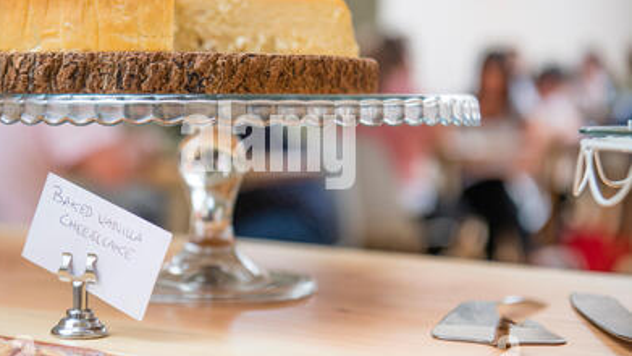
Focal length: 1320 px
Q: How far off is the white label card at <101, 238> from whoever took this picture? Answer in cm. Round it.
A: 73 centimetres
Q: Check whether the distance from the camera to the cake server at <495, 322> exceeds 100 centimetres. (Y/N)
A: N
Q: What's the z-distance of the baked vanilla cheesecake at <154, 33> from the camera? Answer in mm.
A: 772 millimetres
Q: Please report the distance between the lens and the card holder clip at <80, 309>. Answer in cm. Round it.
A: 75 centimetres
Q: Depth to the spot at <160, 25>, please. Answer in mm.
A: 773 millimetres
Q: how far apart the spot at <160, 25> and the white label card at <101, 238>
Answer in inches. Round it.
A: 5 inches
